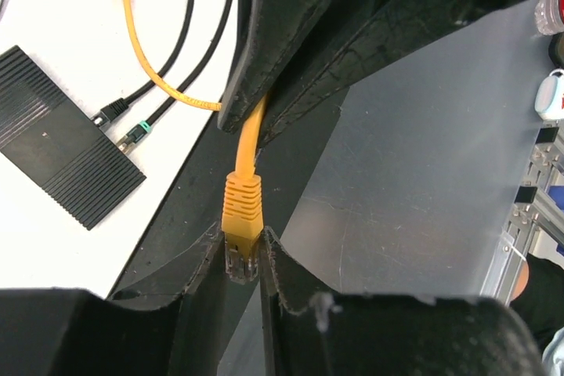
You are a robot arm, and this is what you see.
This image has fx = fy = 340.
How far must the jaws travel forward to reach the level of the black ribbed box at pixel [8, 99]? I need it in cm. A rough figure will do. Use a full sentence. To be level with the black ribbed box at pixel [8, 99], the gripper must still advance 13 centimetres.
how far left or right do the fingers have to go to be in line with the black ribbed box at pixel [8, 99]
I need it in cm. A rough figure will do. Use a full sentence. Lining my fingers up with the black ribbed box at pixel [8, 99] takes a sideways move of 18 centimetres to the left.
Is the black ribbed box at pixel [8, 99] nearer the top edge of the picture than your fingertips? Yes.
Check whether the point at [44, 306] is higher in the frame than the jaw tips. No.
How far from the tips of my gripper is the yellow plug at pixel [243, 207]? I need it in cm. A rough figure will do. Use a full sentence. The separation between the fingertips and the yellow plug at pixel [243, 207] measures 4 centimetres.
